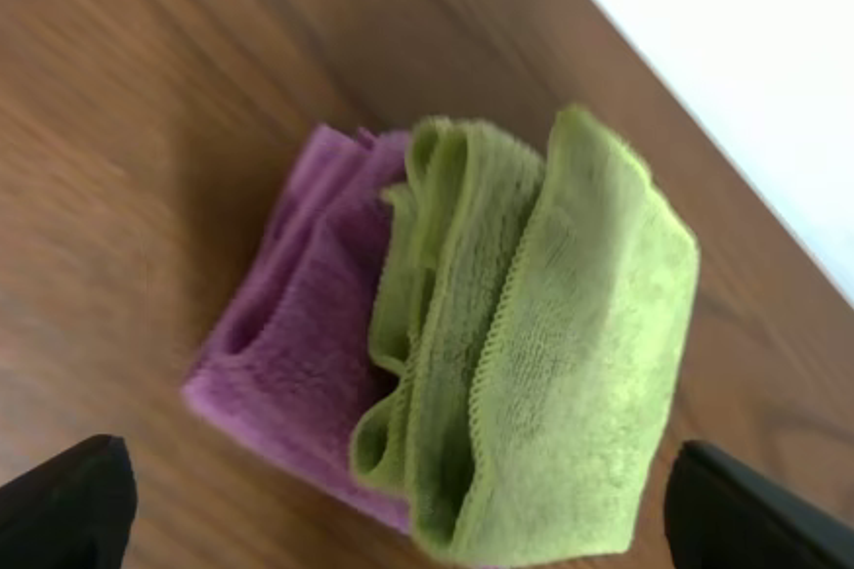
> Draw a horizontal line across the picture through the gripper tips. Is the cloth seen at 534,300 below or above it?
above
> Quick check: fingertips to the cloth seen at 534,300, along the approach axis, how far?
3.3 inches
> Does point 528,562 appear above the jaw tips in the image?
no
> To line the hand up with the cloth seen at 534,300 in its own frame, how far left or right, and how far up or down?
1.6 inches to the right, then 0.8 inches down
